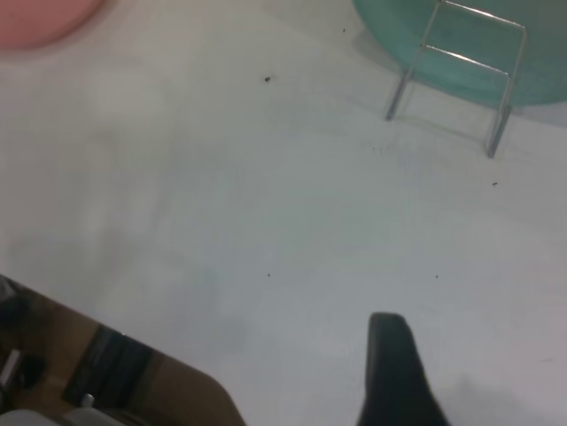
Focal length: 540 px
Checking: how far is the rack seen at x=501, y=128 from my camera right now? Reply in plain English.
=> The rack seen at x=501, y=128 has a depth from the camera of 42.9 centimetres.
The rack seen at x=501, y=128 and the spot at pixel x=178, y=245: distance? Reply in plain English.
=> The Euclidean distance from the rack seen at x=501, y=128 to the spot at pixel x=178, y=245 measures 27.4 centimetres.
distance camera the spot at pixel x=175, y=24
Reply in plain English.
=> Relative to the camera, the spot at pixel x=175, y=24 sits at a depth of 50.4 centimetres.
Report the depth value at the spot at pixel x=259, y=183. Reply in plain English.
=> The spot at pixel x=259, y=183 appears at a camera distance of 44.4 centimetres.
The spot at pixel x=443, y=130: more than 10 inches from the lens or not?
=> Yes
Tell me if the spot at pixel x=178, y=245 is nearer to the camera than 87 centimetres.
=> Yes
